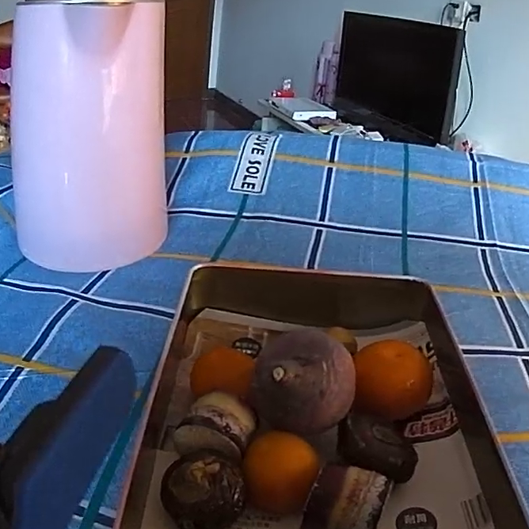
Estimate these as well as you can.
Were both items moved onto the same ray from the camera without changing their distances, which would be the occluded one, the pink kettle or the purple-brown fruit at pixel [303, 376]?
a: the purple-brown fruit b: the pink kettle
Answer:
b
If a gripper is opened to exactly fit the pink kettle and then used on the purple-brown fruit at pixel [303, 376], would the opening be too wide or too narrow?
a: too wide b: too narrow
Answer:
a
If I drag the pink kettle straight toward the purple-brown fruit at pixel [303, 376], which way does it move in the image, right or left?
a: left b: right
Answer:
b
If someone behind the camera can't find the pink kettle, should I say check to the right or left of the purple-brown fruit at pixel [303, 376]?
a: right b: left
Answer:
b
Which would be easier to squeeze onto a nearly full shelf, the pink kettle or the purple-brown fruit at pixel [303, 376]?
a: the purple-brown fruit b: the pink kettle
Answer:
a
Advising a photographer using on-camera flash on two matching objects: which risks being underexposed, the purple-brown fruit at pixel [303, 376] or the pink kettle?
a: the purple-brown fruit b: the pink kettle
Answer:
b
